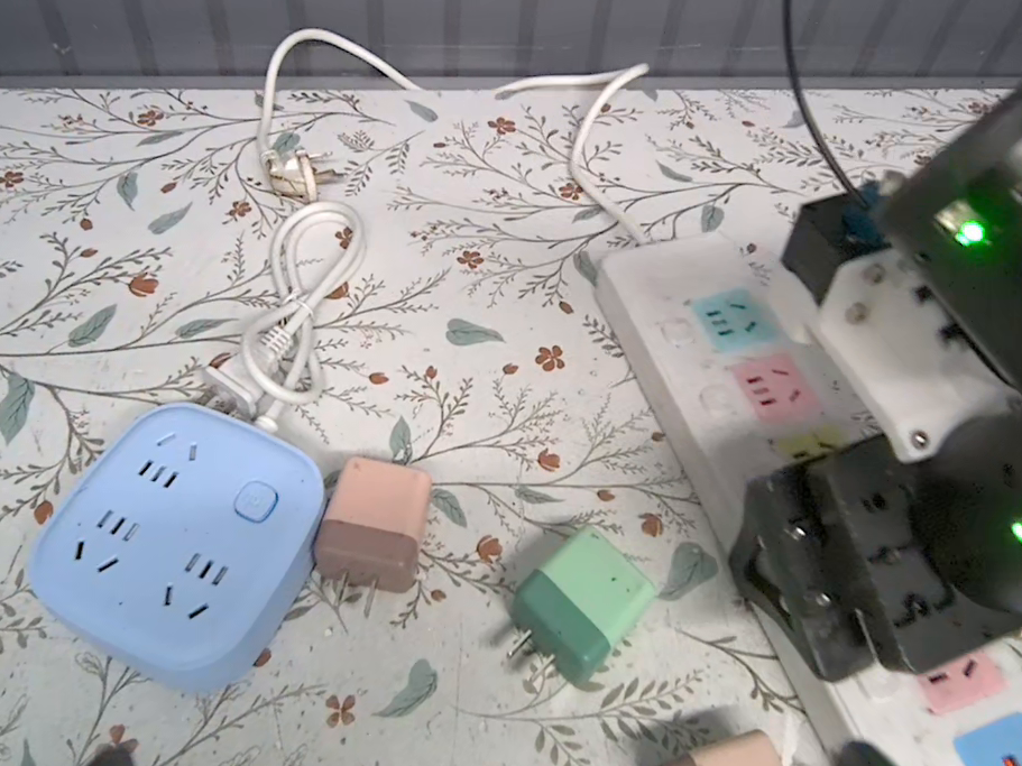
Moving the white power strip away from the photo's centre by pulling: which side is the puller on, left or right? right
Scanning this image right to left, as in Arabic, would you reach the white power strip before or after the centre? before
